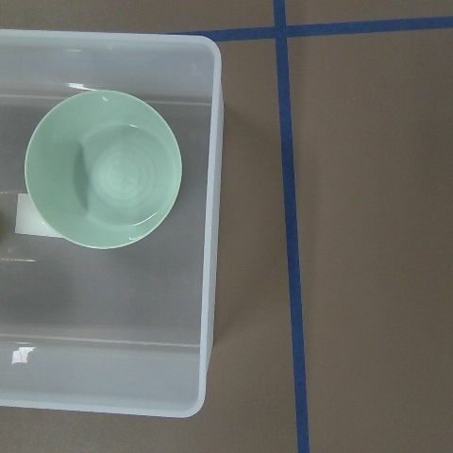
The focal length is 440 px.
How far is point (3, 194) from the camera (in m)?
0.375
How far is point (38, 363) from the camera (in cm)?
34.4
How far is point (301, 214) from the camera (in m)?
0.372
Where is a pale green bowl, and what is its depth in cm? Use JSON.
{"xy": [104, 170], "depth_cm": 37.2}
